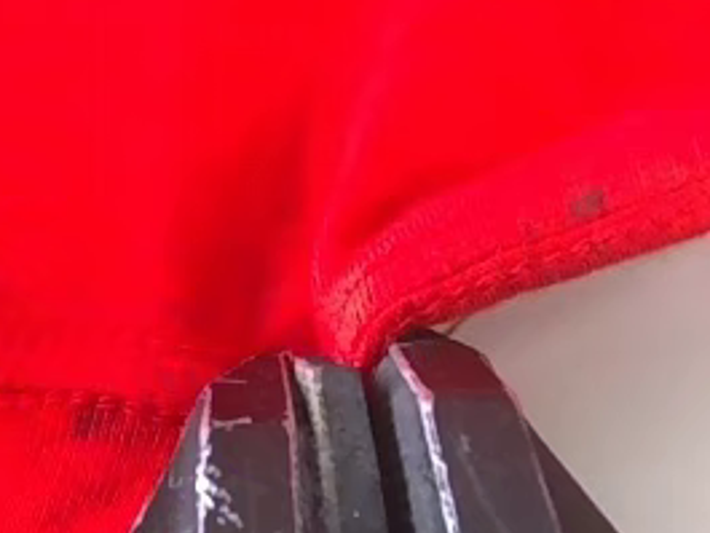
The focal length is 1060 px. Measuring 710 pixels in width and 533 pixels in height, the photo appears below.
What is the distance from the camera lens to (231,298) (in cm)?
10.2

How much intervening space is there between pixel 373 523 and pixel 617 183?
0.039 meters

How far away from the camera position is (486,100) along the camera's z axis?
0.355ft

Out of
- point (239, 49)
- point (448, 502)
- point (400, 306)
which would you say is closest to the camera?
point (448, 502)

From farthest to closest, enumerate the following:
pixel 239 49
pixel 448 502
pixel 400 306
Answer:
pixel 239 49 > pixel 400 306 > pixel 448 502

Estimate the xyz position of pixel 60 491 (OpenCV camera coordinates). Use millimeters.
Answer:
(-27, 20, 92)

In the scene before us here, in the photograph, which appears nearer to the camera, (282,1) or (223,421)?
(223,421)

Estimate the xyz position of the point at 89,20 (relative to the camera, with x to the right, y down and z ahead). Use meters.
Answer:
(-0.029, -0.027, 0.115)

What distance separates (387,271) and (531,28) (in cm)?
4.2

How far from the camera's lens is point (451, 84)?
0.109 m

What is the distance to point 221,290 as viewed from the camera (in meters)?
0.102

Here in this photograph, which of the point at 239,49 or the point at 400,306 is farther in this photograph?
the point at 239,49

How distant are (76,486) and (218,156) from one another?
36mm

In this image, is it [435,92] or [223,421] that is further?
[435,92]

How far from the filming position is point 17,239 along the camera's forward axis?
102 mm

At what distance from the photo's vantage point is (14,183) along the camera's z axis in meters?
0.105

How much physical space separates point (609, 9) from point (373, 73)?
0.094 feet

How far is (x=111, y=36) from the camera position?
0.114m

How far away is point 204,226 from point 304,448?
38mm

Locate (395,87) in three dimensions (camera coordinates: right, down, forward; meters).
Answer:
(0.004, -0.018, 0.108)

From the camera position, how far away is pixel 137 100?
0.110m

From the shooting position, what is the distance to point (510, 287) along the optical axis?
9.2 cm
